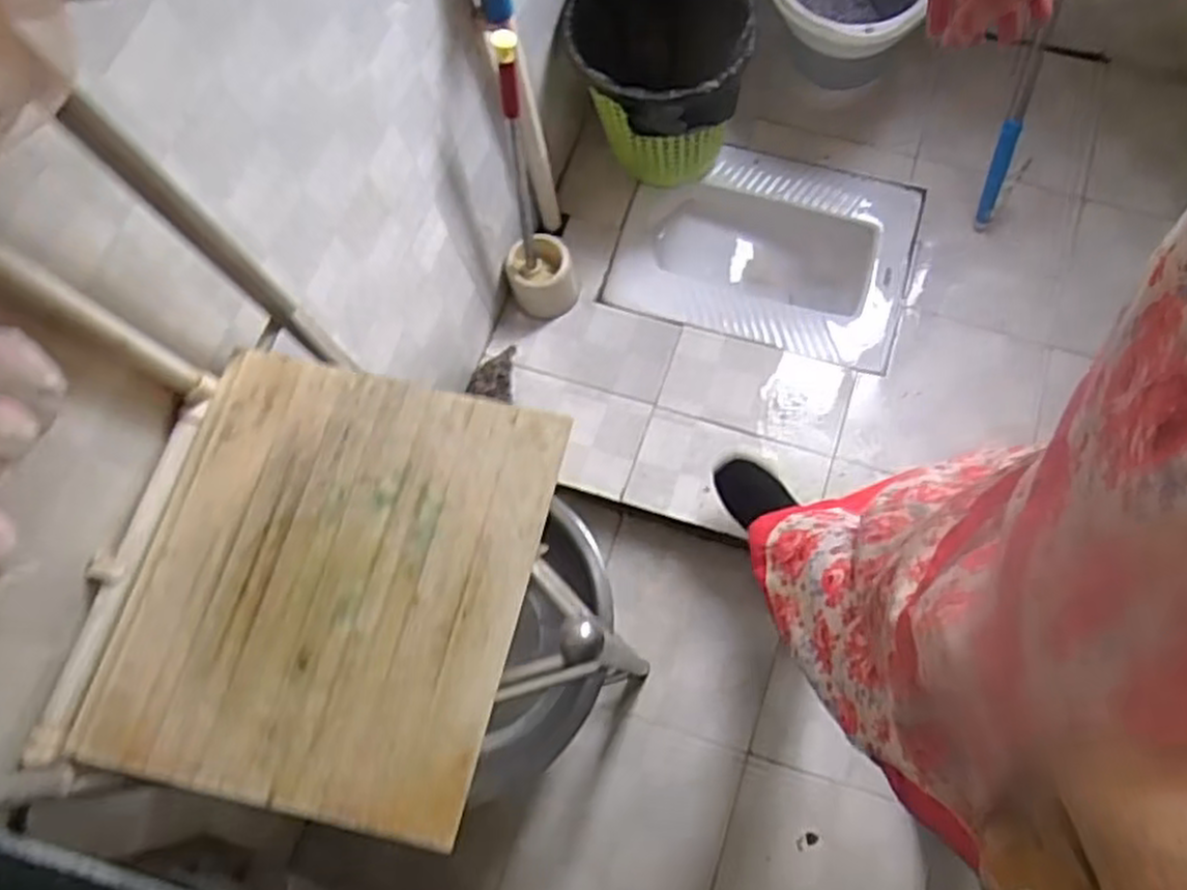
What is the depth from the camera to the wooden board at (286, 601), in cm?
67.5
